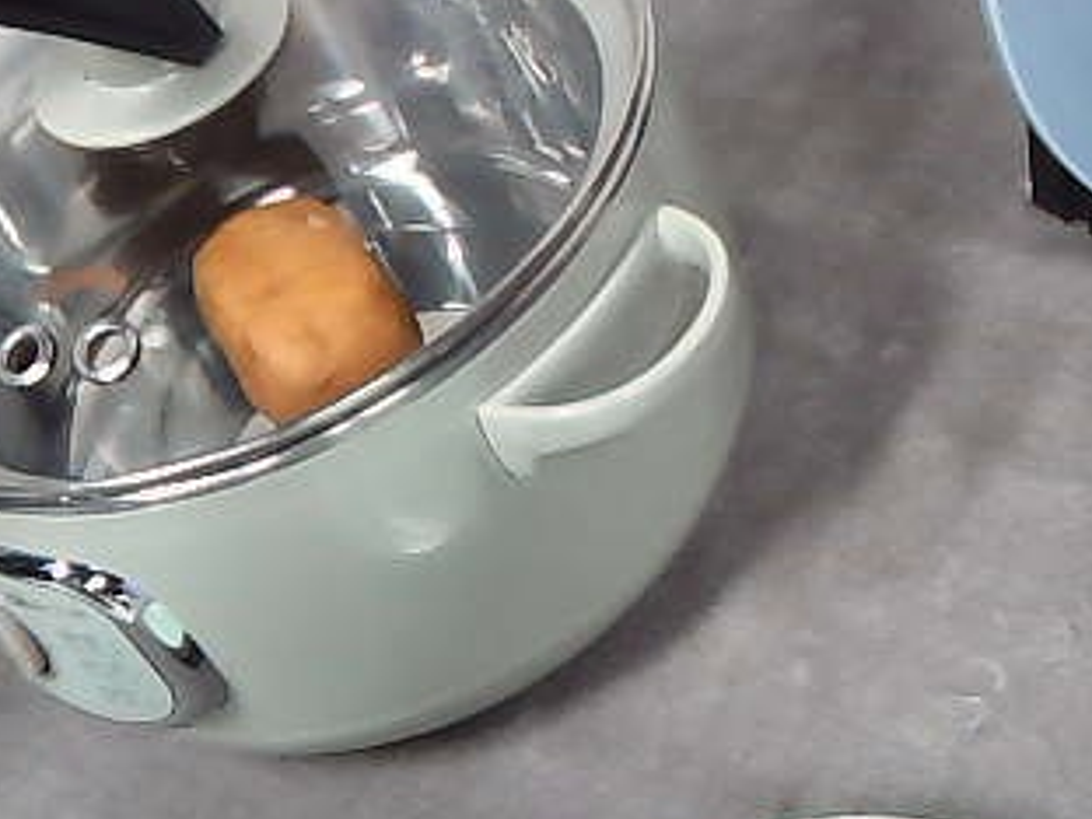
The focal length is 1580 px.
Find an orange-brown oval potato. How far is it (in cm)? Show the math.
Position in the image: (309, 316)
Endpoints: (222, 344), (373, 256)
Apparent size = √((373 - 222)² + (344 - 256)²) = 175 px
True size ≈ 4.9 cm
Depth = focal length · true size / apparent size = 1580 · 4.9 / 175 = 44.2 cm
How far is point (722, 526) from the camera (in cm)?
47.7
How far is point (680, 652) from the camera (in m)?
0.456
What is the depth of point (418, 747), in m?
0.463
